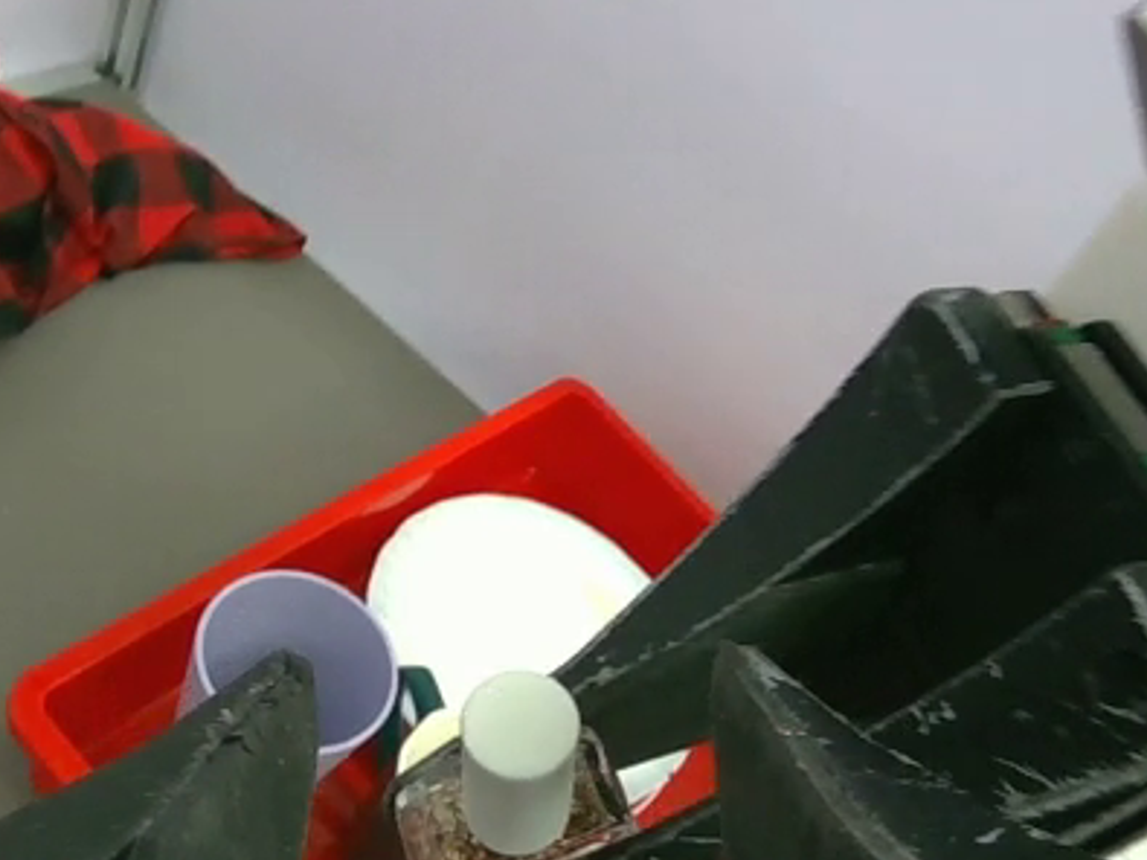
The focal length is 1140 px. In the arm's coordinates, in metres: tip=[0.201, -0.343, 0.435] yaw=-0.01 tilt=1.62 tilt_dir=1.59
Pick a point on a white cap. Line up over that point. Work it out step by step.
White cap: pixel (518, 716)
Spot straight below the gripper: (506, 677)
Gap right in the picture ≈ 0.002 m
Gap up in the picture ≈ -0.005 m
Picture right, in the arm's axes = (cos(yaw), sin(yaw)) = (cos(-0.01), sin(-0.01)) = (1.000, -0.010)
Picture up, in the arm's axes = (-sin(yaw), cos(yaw)) = (0.010, 1.000)
Move = gap right × picture right + gap up × picture up = 0.002 × (1.000, -0.010) + (-0.005) × (0.010, 1.000) = (0.002, -0.005) m
Target = tip + move = (0.201, -0.343) + (0.002, -0.005) = (0.203, -0.348) m
Length of the move = √(0.002² + (-0.005)²) = 0.005 m
Lined up already (within 0.02 m)? 0.005 < 0.02, so yes
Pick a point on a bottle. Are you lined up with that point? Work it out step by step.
Bottle: pixel (518, 800)
Spot straight below the gripper: (506, 677)
Gap right in the picture ≈ 0.005 m
Gap up in the picture ≈ -0.012 m
Picture right, in the arm's axes = (cos(yaw), sin(yaw)) = (cos(-0.01), sin(-0.01)) = (1.000, -0.010)
Picture up, in the arm's axes = (-sin(yaw), cos(yaw)) = (0.010, 1.000)
Move = gap right × picture right + gap up × picture up = 0.005 × (1.000, -0.010) + (-0.012) × (0.010, 1.000) = (0.005, -0.012) m
Target = tip + move = (0.201, -0.343) + (0.005, -0.012) = (0.206, -0.355) m
Length of the move = √(0.005² + (-0.012)²) = 0.013 m
Lined up (within 0.02 m)? 0.013 < 0.02, so yes
